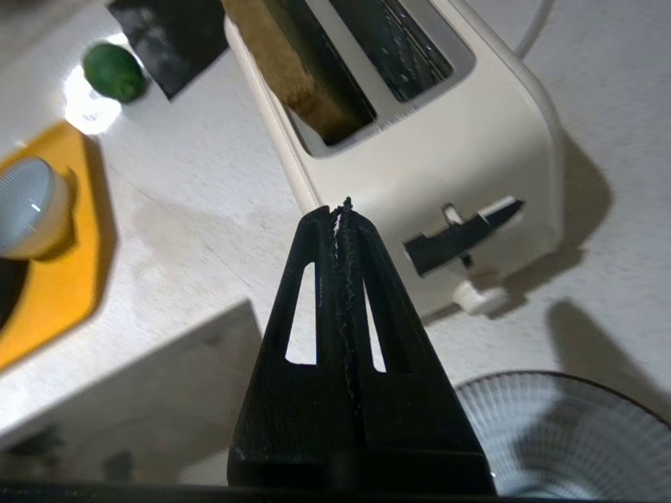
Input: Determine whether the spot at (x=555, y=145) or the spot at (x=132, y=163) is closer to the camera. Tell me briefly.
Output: the spot at (x=555, y=145)
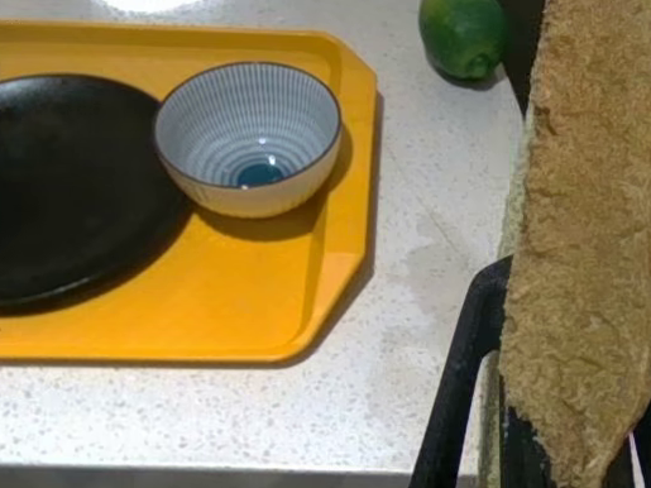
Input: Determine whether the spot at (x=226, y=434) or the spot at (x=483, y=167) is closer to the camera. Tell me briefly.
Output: the spot at (x=226, y=434)
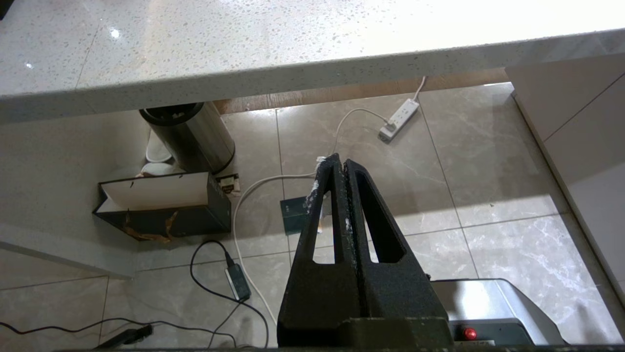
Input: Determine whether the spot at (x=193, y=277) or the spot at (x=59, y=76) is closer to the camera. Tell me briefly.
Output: the spot at (x=59, y=76)
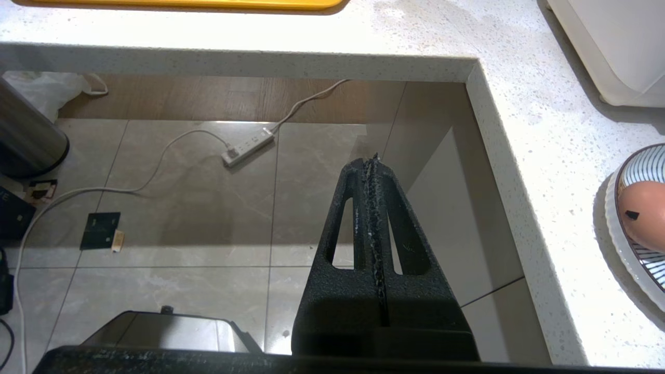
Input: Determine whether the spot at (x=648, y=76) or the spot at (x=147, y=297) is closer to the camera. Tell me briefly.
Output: the spot at (x=648, y=76)
